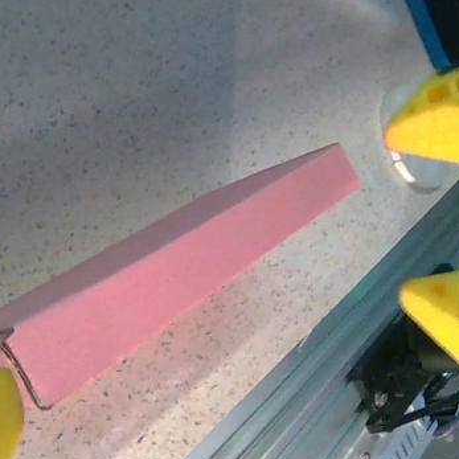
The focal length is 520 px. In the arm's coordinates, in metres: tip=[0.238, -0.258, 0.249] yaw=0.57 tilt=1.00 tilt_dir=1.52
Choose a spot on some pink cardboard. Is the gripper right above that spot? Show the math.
Pink cardboard: at (69, 330)
Spot straight below the gripper: (57, 378)
Gap right in the image ~ 0.003 m
Gap up in the image ~ 0.016 m
Image right, in the arm's axes = (cos(yaw), sin(yaw)) = (cos(0.57), sin(0.57)) = (0.842, 0.540)
Image up, in the arm's axes = (-sin(yaw), cos(yaw)) = (-0.540, 0.842)
Move = gap right * image right + gap up * image up = 0.003 * (0.842, 0.540) + 0.016 * (-0.540, 0.842) = (-0.006, 0.015) m
Goal = tip + move = (0.238, -0.258) + (-0.006, 0.015) = (0.232, -0.243) m
Length of the move = sqrt((-0.006)**2 + 0.015**2) = 0.016 m
Lined up (within 0.02 m)? 0.016 < 0.02, so yes
